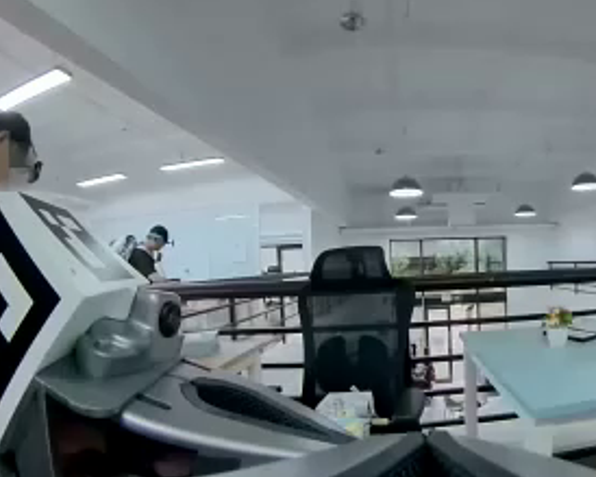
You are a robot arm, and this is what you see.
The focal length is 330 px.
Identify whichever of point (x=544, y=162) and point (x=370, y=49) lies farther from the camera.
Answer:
point (x=544, y=162)
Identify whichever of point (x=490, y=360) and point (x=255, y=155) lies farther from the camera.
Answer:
point (x=255, y=155)
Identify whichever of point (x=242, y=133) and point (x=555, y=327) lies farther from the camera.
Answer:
point (x=242, y=133)
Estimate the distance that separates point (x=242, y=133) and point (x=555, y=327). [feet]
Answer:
10.8
